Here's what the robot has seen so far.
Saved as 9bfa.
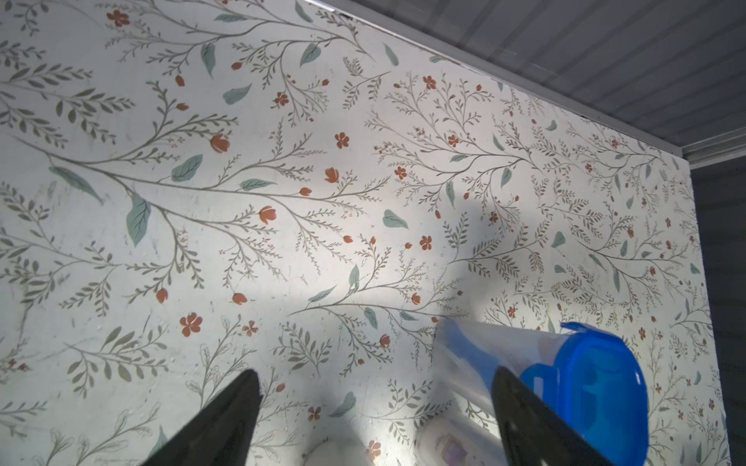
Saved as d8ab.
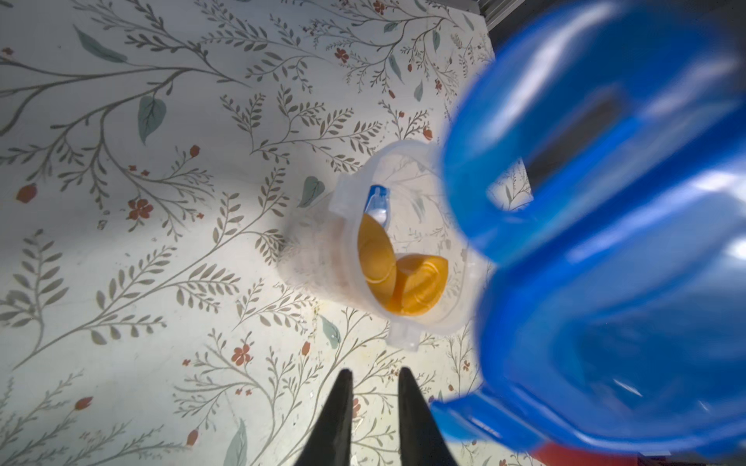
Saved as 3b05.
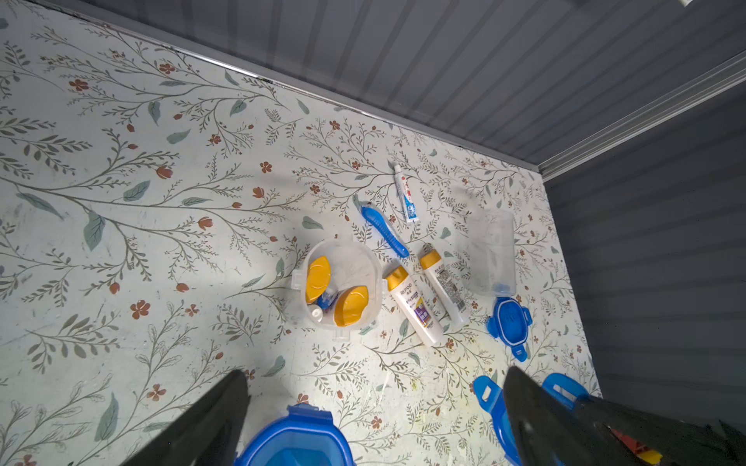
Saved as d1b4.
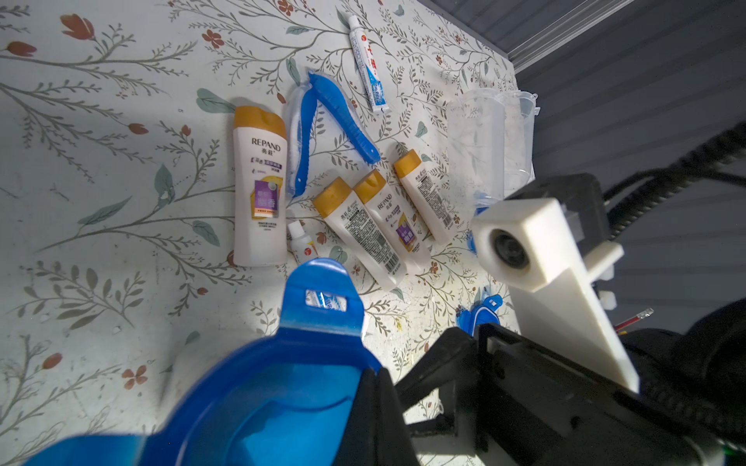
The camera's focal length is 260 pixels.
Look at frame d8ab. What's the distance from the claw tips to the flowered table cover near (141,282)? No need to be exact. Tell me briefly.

Looks like 16 cm.

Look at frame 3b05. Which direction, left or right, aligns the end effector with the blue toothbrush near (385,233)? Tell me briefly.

Right, no doubt.

